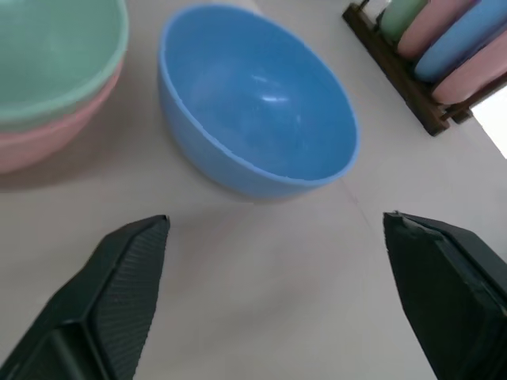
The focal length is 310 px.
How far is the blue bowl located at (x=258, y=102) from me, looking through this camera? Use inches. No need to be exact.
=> The blue bowl located at (x=258, y=102) sits about 9 in away.
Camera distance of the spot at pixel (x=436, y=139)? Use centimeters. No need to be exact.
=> Around 43 cm.
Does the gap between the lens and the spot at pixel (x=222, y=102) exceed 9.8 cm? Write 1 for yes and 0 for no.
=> 1
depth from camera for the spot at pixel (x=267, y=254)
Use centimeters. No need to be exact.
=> 20 cm, roughly.
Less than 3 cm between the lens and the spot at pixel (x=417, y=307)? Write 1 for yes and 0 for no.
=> 0
